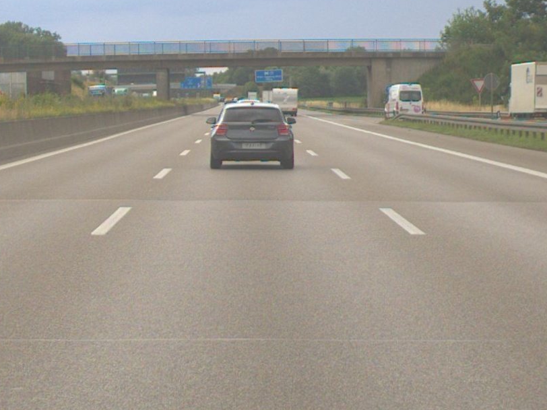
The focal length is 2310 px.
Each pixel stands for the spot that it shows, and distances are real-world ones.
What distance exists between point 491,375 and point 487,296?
4.81 m

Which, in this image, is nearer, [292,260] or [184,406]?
[184,406]

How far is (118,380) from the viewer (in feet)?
40.2

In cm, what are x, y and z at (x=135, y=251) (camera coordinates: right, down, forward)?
(-133, 44, 2223)

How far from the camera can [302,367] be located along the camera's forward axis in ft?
42.1

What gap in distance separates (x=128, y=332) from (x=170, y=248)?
25.8ft

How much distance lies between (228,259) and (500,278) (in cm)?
315

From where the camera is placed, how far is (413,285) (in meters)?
18.4

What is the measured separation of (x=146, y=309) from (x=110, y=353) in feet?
8.34

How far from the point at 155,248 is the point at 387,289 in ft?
16.3

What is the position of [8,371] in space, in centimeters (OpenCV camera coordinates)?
(-144, 90, 1255)

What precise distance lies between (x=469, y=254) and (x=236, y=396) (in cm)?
1054

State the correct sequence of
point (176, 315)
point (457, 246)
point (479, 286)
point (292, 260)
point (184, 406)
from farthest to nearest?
point (457, 246) → point (292, 260) → point (479, 286) → point (176, 315) → point (184, 406)

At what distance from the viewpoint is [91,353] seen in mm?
13541

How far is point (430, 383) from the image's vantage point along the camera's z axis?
1230cm

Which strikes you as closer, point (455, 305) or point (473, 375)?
point (473, 375)

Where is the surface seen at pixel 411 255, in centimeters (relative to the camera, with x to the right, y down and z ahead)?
(129, 47, 2159)

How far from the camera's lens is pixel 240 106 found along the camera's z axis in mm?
46870

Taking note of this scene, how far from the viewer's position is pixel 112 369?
12.7m

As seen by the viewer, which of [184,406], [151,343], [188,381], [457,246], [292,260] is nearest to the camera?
[184,406]

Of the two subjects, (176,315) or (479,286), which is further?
(479,286)

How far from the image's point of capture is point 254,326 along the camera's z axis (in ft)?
49.3

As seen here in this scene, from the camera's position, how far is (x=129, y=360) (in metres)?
13.1
